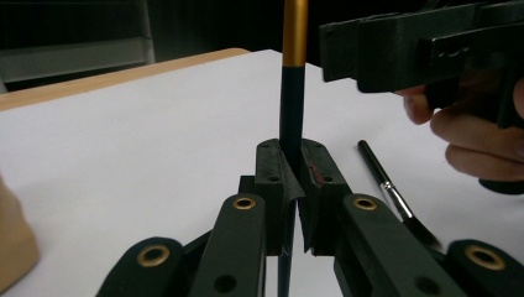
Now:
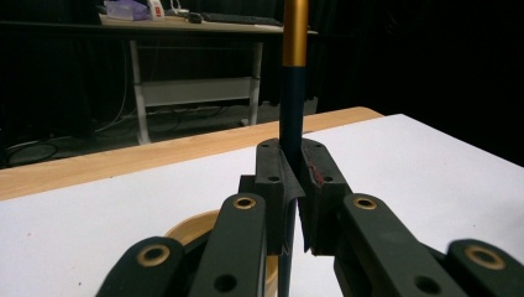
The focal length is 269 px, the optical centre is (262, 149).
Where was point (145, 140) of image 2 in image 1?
hidden
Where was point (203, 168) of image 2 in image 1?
[5, 121]
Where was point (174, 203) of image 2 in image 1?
out of view
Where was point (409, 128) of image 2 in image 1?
[274, 61]
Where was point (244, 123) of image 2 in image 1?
hidden
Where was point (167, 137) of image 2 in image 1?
hidden
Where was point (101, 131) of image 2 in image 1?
out of view
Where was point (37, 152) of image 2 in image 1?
out of view
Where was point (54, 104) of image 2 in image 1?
out of view
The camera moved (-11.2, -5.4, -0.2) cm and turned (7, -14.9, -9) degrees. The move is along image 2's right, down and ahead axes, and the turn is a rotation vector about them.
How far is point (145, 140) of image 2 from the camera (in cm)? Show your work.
Same point in image 1: hidden, so can't triangulate
Depth by eye ≈ 160.0 cm
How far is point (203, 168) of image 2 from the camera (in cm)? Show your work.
Same point in image 1: (5, 121)
Lens distortion: small
With the camera's turn undone = (5, 121) rotated by (-7, 14.9, 9) degrees = (119, 128)
Disparity in x = 119 − 203 = -84 px
Pixels from centre = 119 − 262 = -143 px
Depth = (focal length × move right − pixels from centre × move ahead) ÷ disparity = (269 × (-11.2) − (-143) × (-0.2)) ÷ (-84) = (-3012.8 − 28.6) ÷ (-84) = -3041.4 ÷ (-84) = 36.2 cm
